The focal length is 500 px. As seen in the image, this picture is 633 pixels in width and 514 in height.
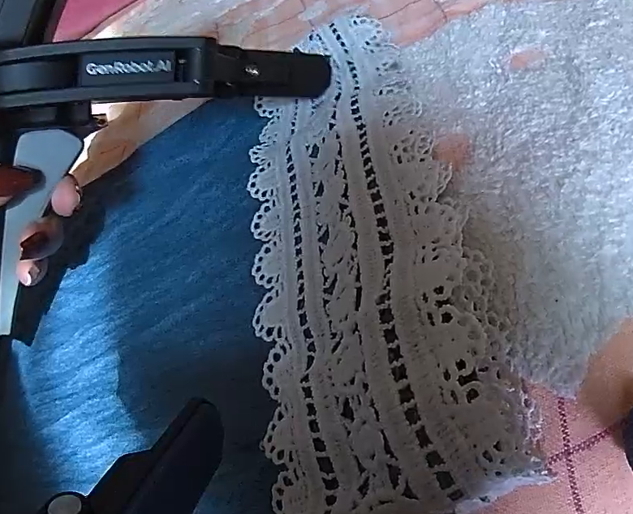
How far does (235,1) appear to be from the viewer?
417 mm

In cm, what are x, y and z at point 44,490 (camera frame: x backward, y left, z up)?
(-17.3, 12.1, -9.5)

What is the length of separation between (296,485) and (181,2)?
571 millimetres

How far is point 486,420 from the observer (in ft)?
0.292

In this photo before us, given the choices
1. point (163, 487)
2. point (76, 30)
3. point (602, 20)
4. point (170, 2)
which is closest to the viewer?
point (163, 487)

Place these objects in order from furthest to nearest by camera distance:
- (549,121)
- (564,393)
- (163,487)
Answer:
(549,121), (564,393), (163,487)

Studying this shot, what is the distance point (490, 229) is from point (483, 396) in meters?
0.060

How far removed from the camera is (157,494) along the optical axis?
0.270 ft

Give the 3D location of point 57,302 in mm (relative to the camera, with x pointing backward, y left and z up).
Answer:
(-235, 137, -22)

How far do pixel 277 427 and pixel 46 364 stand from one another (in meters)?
0.148

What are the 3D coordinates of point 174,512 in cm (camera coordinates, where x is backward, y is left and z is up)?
(-8.8, 3.1, -5.0)

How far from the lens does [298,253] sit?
0.155m

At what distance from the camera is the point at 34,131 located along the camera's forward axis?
0.156 meters

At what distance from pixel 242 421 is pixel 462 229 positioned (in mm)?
86

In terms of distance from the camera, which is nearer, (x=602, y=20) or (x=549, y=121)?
(x=549, y=121)

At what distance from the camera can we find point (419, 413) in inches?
3.80

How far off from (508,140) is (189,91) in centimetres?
10.4

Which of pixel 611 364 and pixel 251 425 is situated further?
pixel 251 425

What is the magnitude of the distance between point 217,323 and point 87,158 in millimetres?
269

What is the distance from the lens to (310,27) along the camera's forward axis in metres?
0.294

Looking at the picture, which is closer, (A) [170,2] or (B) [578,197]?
(B) [578,197]

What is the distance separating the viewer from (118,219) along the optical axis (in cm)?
24.3

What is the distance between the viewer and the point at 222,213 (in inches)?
7.67
